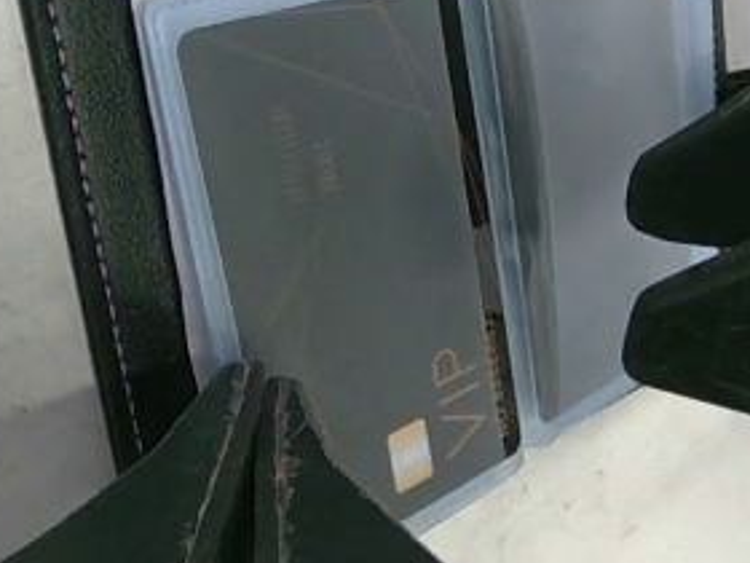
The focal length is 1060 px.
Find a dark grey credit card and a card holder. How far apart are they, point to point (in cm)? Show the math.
Dark grey credit card: pixel (330, 108), depth ≈ 15.8 cm
Card holder: pixel (448, 170), depth ≈ 17.4 cm
Gap across the image ≈ 2.1 cm
Depth gap = 17.4 − 15.8 = 1.6 cm
Distance = √(gap across the image² + depth gap²) = √(2.1² + 1.6²) = 2.6 cm
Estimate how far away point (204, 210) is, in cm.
14.8
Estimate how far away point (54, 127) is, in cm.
14.0
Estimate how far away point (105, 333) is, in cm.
14.8
